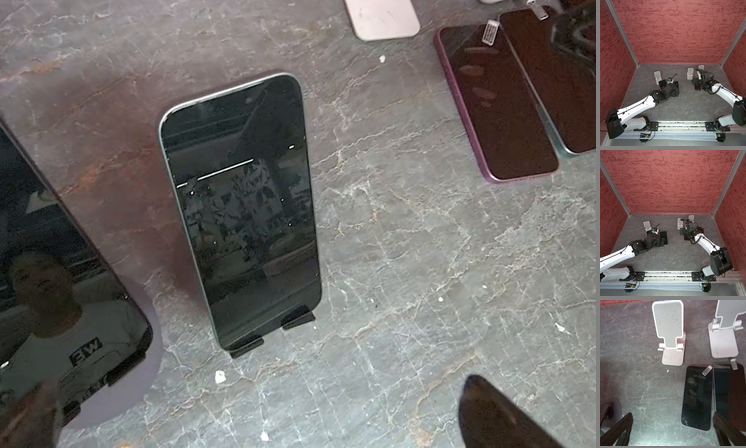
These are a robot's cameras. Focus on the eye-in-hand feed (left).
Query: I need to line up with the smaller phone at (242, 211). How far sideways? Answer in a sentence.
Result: Measured sideways from the fingers, the position of the smaller phone at (242, 211) is 0.9 cm to the left.
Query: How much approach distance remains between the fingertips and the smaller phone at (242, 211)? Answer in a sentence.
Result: Depth-wise, along the approach, the smaller phone at (242, 211) lies in front of the fingers by 11.0 cm.
